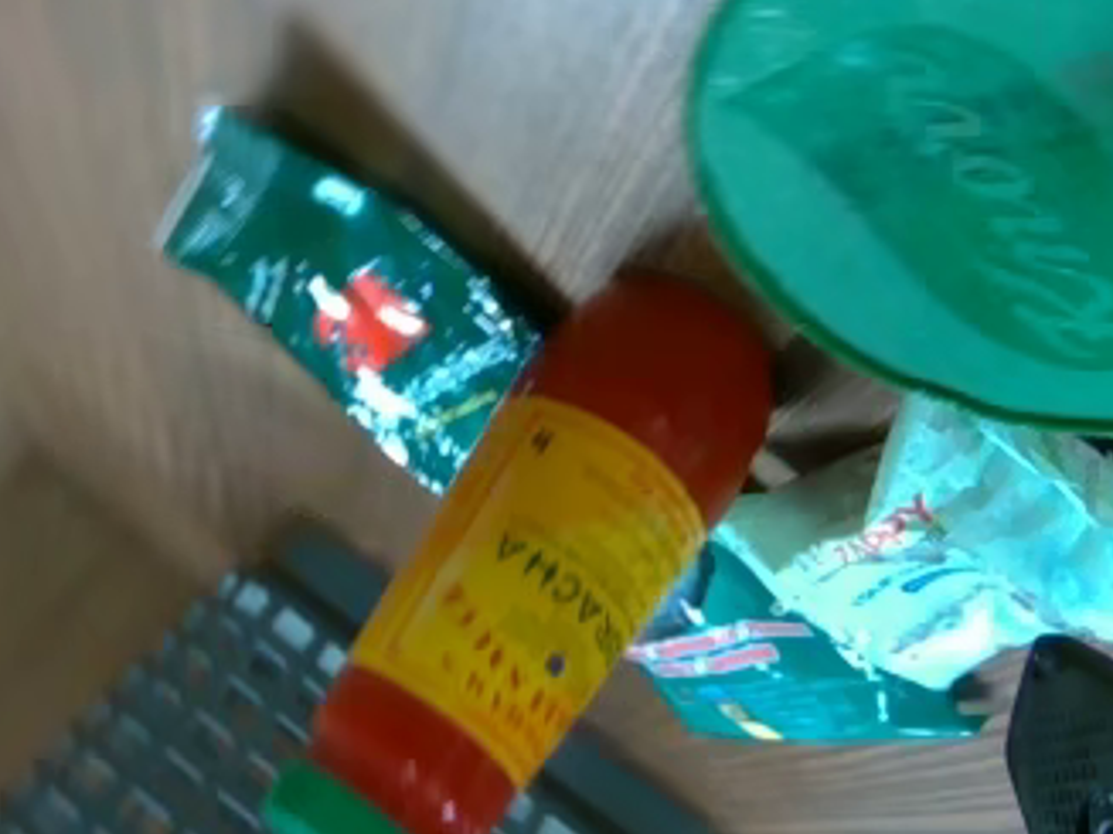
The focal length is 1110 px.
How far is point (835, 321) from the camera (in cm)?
12.7
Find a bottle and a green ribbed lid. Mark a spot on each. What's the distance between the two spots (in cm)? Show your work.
Bottle: at (583, 505), depth ≈ 23.8 cm
Green ribbed lid: at (1090, 66), depth ≈ 8.9 cm
Offset across the image ≈ 7.1 cm
Depth offset = 23.8 − 8.9 = 14.9 cm
Total distance = √(offset across the image² + depth offset²) = √(7.1² + 14.9²) = 16.5 cm
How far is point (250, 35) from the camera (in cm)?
31.3
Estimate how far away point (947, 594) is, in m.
0.250
